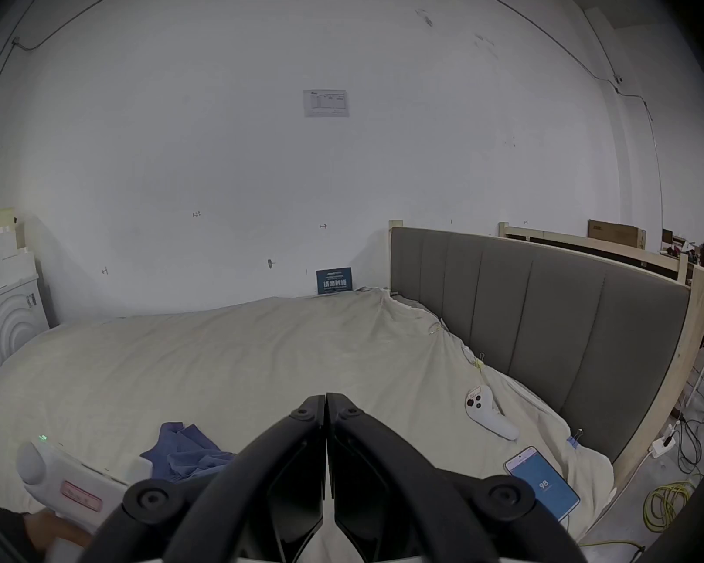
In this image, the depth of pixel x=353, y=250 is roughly 123.9 centimetres.
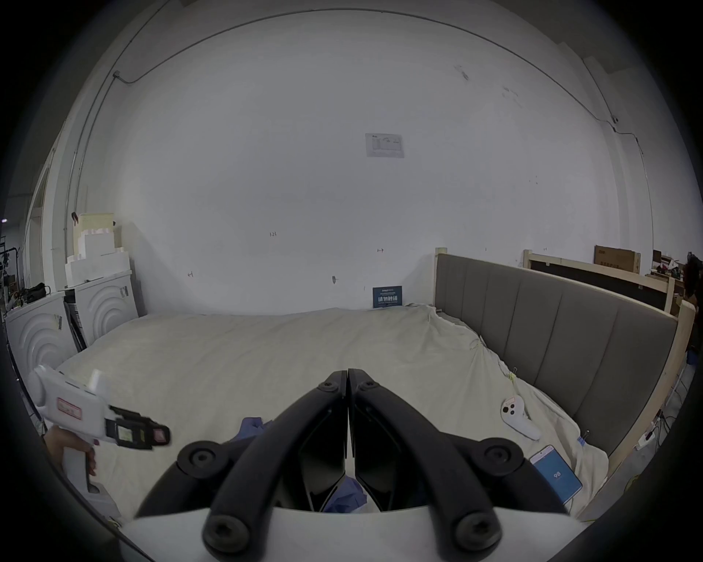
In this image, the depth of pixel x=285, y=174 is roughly 105.5 centimetres.
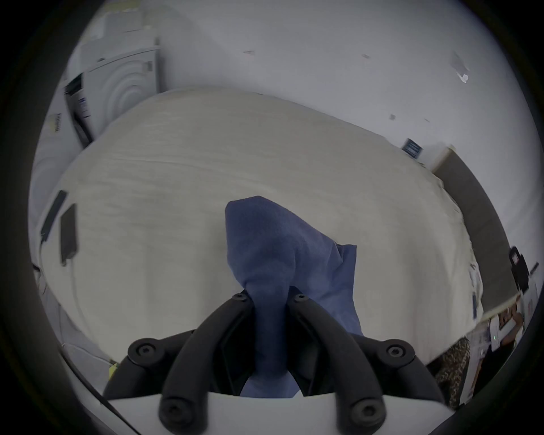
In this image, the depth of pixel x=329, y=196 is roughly 35.5 centimetres.
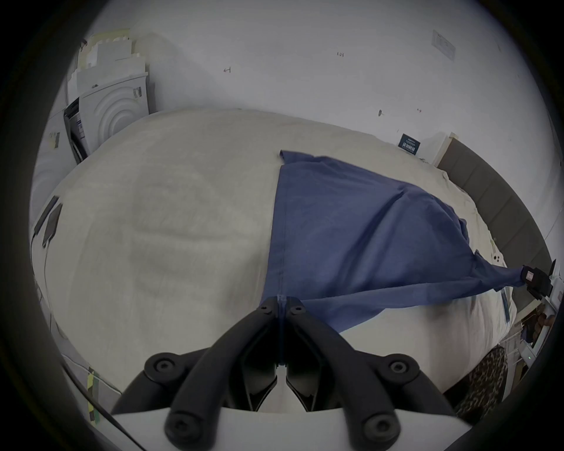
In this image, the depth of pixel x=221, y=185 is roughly 29.2 centimetres.
